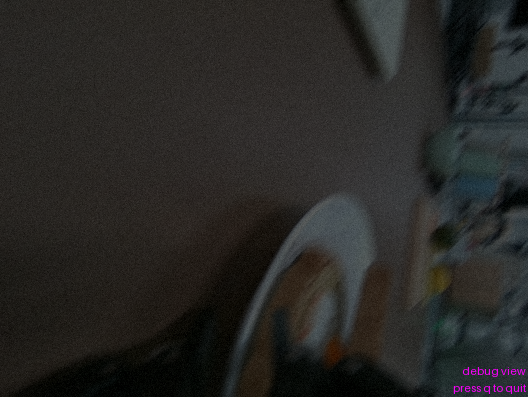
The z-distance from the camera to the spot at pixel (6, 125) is 8.8 centimetres.
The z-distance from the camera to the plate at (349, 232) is 25.8 centimetres.
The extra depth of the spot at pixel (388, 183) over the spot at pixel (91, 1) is 37.8 centimetres.
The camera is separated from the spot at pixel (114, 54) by 11.1 centimetres.
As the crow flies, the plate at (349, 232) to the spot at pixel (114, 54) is 19.9 centimetres.
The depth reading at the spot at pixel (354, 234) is 26.4 centimetres.
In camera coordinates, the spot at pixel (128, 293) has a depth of 12.5 centimetres.
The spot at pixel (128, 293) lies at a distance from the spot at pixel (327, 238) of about 15.2 centimetres.
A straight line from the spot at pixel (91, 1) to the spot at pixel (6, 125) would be 4.6 centimetres long.
